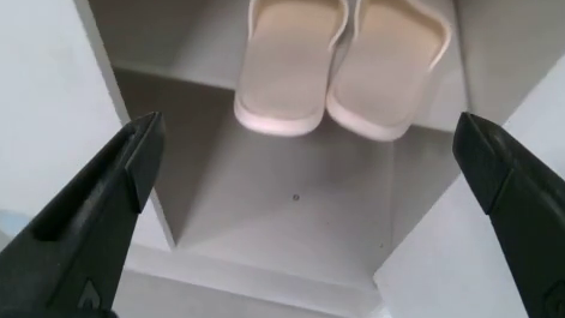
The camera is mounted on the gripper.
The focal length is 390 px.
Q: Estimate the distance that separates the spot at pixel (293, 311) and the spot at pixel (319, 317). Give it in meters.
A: 0.04 m
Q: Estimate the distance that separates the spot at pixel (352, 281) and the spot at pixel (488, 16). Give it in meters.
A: 0.33 m
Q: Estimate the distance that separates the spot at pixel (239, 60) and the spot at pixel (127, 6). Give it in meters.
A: 0.13 m
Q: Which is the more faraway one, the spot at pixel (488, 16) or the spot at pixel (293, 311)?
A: The spot at pixel (293, 311)
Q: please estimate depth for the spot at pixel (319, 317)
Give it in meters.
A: 0.54 m
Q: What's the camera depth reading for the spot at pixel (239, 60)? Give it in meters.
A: 0.36 m
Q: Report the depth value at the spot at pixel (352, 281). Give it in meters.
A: 0.49 m
